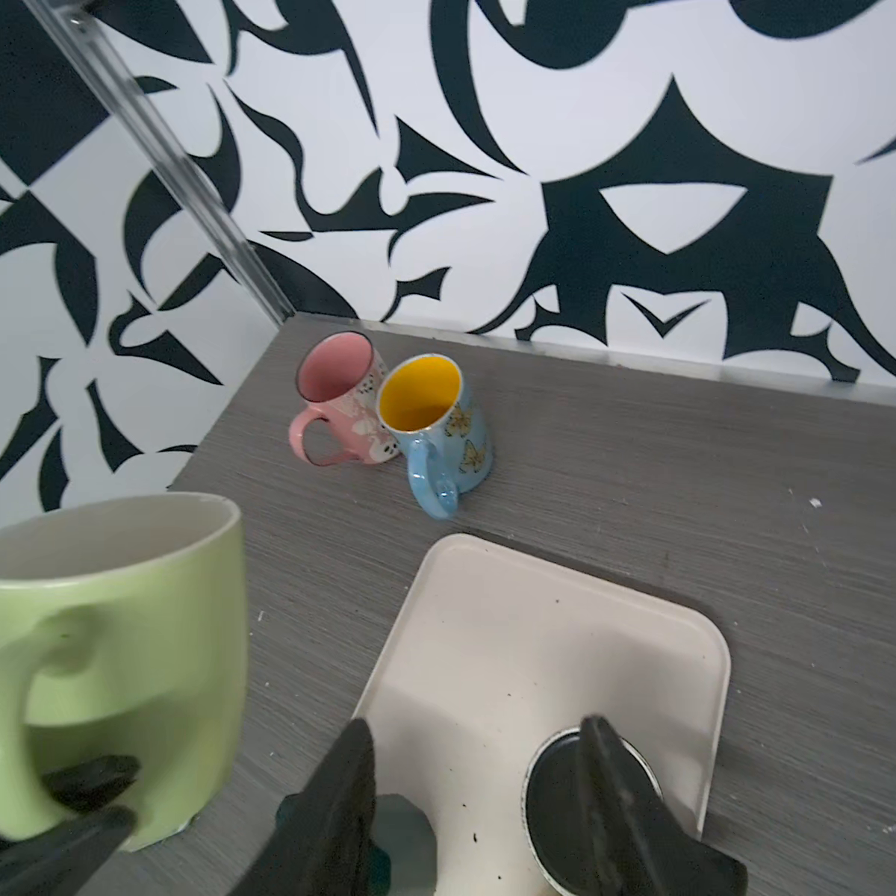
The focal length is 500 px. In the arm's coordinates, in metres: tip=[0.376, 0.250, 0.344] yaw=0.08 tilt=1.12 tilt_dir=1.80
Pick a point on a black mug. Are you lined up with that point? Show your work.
Black mug: pixel (556, 809)
Spot straight below the gripper: (617, 812)
Gap right in the image ≈ -0.026 m
Gap up in the image ≈ -0.001 m
Image right, in the arm's axes = (cos(yaw), sin(yaw)) = (cos(0.08), sin(0.08)) = (0.997, 0.080)
Image up, in the arm's axes = (-sin(yaw), cos(yaw)) = (-0.080, 0.997)
Move = gap right * image right + gap up * image up = -0.026 * (0.997, 0.080) + (-0.001) * (-0.080, 0.997) = (-0.026, -0.003) m
Target = tip + move = (0.376, 0.250) + (-0.026, -0.003) = (0.350, 0.247) m
Length of the move = sqrt((-0.026)^2 + (-0.003)^2) = 0.026 m
Lined up (within 0.02 m)? 0.026 >= 0.02, so no
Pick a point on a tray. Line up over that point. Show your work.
Tray: pixel (567, 635)
Spot straight below the gripper: (617, 812)
Gap right in the image ≈ -0.020 m
Gap up in the image ≈ 0.117 m
Image right, in the arm's axes = (cos(yaw), sin(yaw)) = (cos(0.08), sin(0.08)) = (0.997, 0.080)
Image up, in the arm's axes = (-sin(yaw), cos(yaw)) = (-0.080, 0.997)
Move = gap right * image right + gap up * image up = -0.020 * (0.997, 0.080) + 0.117 * (-0.080, 0.997) = (-0.029, 0.115) m
Target = tip + move = (0.376, 0.250) + (-0.029, 0.115) = (0.347, 0.365) m
Length of the move = sqrt((-0.029)^2 + 0.115^2) = 0.119 m
Lined up already (within 0.02 m)? 0.119 >= 0.02, so no
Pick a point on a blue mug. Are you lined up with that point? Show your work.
Blue mug: pixel (445, 434)
Spot straight below the gripper: (617, 812)
Gap right in the image ≈ -0.096 m
Gap up in the image ≈ 0.259 m
Image right, in the arm's axes = (cos(yaw), sin(yaw)) = (cos(0.08), sin(0.08)) = (0.997, 0.080)
Image up, in the arm's axes = (-sin(yaw), cos(yaw)) = (-0.080, 0.997)
Move = gap right * image right + gap up * image up = -0.096 * (0.997, 0.080) + 0.259 * (-0.080, 0.997) = (-0.116, 0.251) m
Target = tip + move = (0.376, 0.250) + (-0.116, 0.251) = (0.260, 0.501) m
Length of the move = sqrt((-0.116)^2 + 0.251^2) = 0.277 m
Lined up (within 0.02 m)? 0.277 >= 0.02, so no
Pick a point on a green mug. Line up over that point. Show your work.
Green mug: pixel (101, 620)
Spot straight below the gripper: (617, 812)
Gap right in the image ≈ -0.118 m
Gap up in the image ≈ 0.038 m
Image right, in the arm's axes = (cos(yaw), sin(yaw)) = (cos(0.08), sin(0.08)) = (0.997, 0.080)
Image up, in the arm's axes = (-sin(yaw), cos(yaw)) = (-0.080, 0.997)
Move = gap right * image right + gap up * image up = -0.118 * (0.997, 0.080) + 0.038 * (-0.080, 0.997) = (-0.121, 0.028) m
Target = tip + move = (0.376, 0.250) + (-0.121, 0.028) = (0.255, 0.278) m
Length of the move = sqrt((-0.121)^2 + 0.028^2) = 0.124 m
Lined up already (within 0.02 m)? 0.124 >= 0.02, so no
